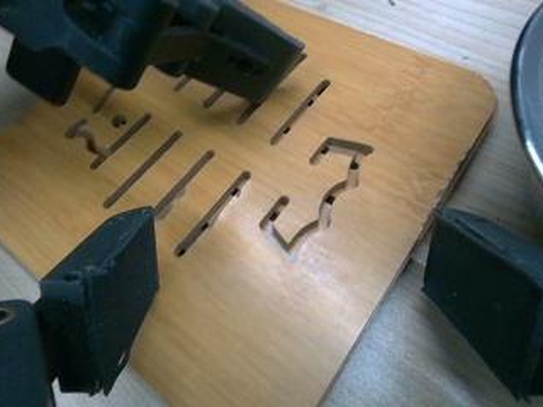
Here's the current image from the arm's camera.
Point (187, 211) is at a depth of 121 mm.
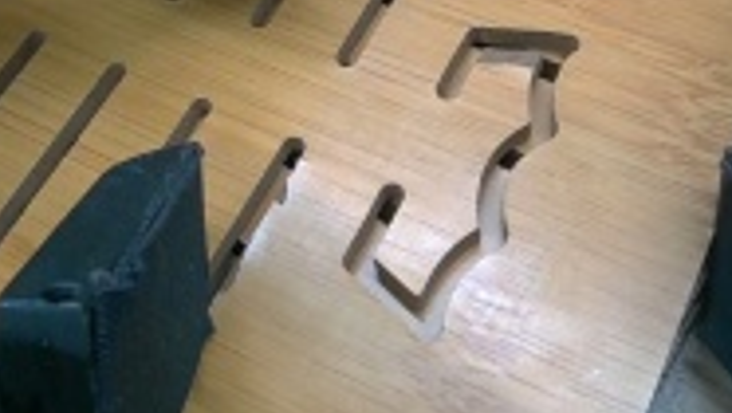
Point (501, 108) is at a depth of 113 mm.
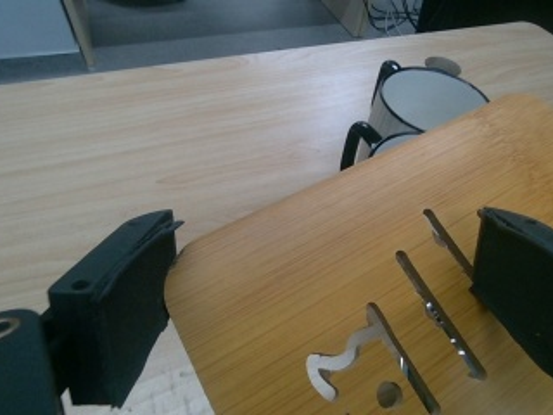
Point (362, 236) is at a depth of 92 mm.
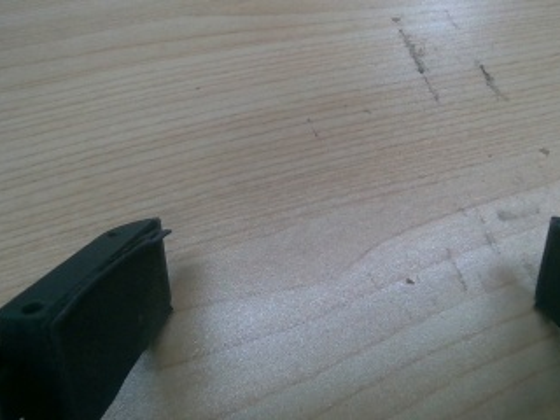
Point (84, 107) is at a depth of 145 mm.
